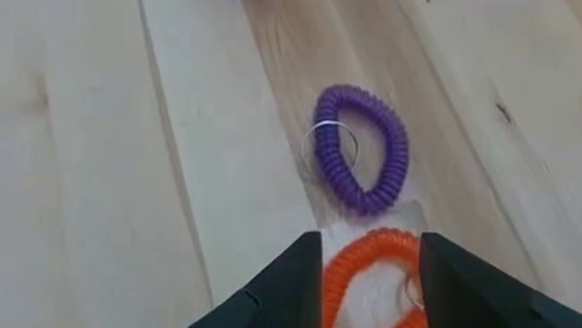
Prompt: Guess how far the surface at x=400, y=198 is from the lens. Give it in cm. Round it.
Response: 18cm

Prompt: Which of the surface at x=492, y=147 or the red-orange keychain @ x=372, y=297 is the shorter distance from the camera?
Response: The red-orange keychain @ x=372, y=297

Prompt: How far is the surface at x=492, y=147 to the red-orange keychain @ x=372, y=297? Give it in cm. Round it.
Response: 9cm

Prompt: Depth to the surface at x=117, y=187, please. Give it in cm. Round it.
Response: 17cm

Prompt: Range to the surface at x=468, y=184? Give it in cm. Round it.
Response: 18cm

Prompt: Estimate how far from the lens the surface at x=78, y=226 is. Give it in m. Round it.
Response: 0.17m

